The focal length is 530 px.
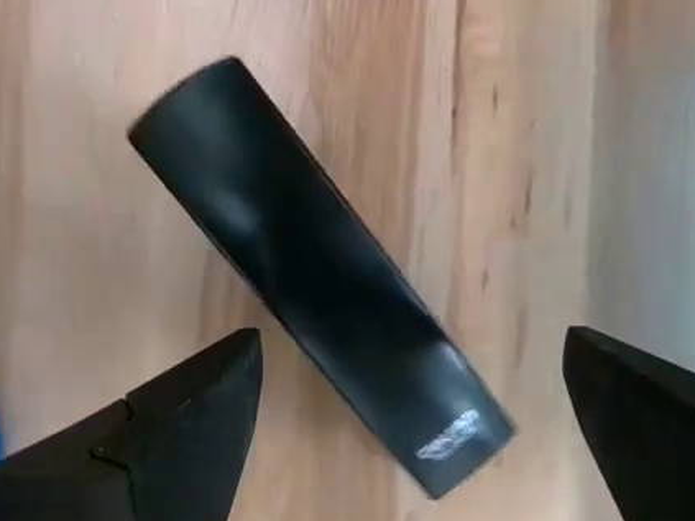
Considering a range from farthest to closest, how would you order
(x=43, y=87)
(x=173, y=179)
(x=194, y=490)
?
(x=43, y=87) > (x=173, y=179) > (x=194, y=490)

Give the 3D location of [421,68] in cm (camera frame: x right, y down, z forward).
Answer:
(2.3, -5.8, 16.0)

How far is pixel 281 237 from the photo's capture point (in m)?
0.108

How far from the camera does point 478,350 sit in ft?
0.537

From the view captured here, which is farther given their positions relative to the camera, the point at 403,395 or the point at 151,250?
the point at 151,250

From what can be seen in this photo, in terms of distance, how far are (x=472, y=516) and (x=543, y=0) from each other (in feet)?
0.533

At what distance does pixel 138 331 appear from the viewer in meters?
0.155

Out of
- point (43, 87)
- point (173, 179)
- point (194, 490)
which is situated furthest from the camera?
point (43, 87)

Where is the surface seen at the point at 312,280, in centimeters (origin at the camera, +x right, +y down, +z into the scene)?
(-0.7, 0.4, 11.0)

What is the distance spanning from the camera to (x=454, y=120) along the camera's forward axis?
0.161m

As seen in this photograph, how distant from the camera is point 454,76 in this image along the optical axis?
6.34 inches

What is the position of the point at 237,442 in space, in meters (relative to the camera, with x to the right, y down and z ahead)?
(-0.019, 0.031, 0.092)

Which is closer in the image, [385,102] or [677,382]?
[677,382]

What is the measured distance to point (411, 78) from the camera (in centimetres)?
16.0

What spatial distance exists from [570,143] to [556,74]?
22 mm

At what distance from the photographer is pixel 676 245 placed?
16.8cm

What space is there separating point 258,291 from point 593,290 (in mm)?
111

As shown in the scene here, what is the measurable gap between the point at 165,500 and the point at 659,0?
0.637 ft

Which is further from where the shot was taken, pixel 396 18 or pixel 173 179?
pixel 396 18

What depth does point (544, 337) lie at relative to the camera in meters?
0.165

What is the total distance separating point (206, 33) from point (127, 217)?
0.189ft

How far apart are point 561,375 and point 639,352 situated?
0.080 meters

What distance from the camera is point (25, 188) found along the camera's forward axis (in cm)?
15.2
